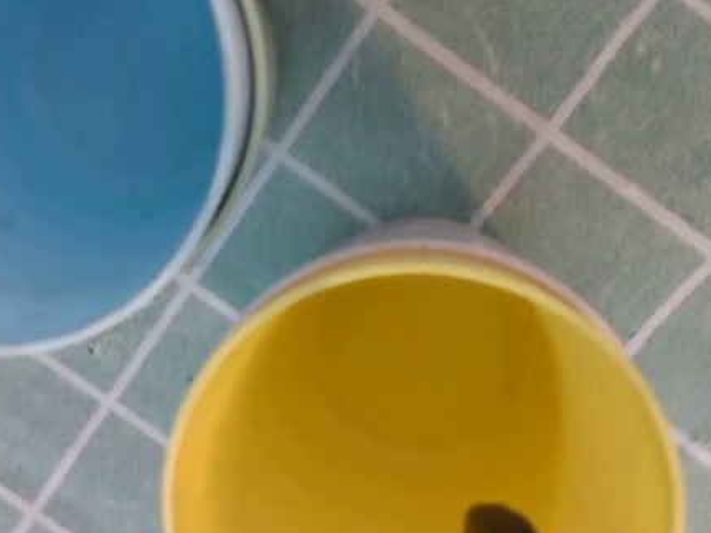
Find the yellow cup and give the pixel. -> (414, 469)
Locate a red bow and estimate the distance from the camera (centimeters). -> I can't tell, because I don't see any red bow.
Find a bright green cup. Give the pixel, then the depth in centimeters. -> I can't spot any bright green cup.
